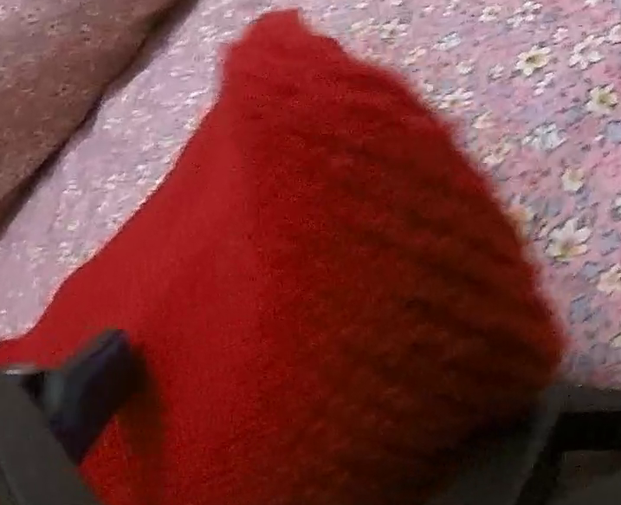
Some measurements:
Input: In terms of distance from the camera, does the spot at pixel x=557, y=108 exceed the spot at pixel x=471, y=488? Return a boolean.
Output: True
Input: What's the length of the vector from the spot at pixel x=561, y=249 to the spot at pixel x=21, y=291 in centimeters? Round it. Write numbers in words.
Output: Thirty-five centimetres
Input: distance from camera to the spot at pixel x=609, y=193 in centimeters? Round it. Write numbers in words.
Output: Fourteen centimetres
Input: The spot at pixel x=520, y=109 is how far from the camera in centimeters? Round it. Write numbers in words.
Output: Seventeen centimetres
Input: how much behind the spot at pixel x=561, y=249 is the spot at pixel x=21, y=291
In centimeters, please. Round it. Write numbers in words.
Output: Twenty-four centimetres
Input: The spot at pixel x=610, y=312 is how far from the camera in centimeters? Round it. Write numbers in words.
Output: Thirteen centimetres
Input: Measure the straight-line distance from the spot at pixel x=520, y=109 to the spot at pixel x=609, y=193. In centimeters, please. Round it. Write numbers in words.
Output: Four centimetres
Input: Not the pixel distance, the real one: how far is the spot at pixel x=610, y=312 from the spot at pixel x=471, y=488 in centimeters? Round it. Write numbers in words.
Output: Seven centimetres
